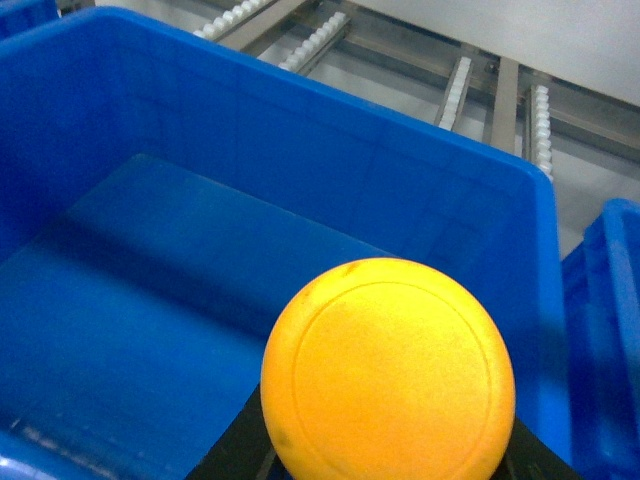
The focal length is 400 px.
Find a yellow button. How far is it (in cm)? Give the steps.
Position in the image: (389, 371)
Endpoints: (262, 369), (512, 369)
Size in pixels = 512 − 262 = 250 px
Real size ≈ 4.1 cm
Depth = focal length × real size / size in pixels = 400 × 4.1 / 250 = 6.6 cm
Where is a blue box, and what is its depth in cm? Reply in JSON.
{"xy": [301, 100], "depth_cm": 34.3}
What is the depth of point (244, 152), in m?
0.408
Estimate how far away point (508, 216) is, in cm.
33.7
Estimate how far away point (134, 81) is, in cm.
38.9
